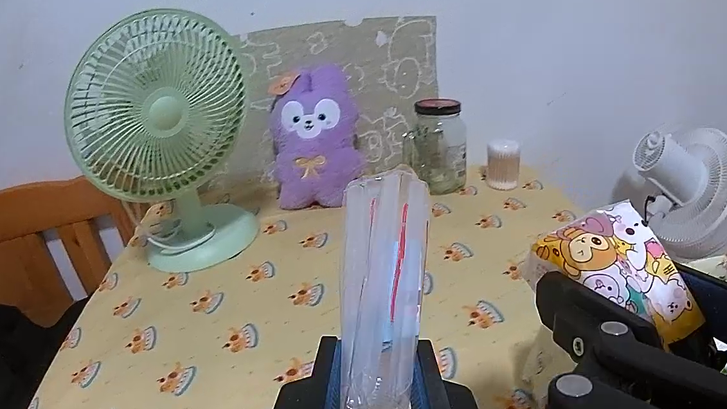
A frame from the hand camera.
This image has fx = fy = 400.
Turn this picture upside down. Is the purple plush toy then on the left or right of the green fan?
left

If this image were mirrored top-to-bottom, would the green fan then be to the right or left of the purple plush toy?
left

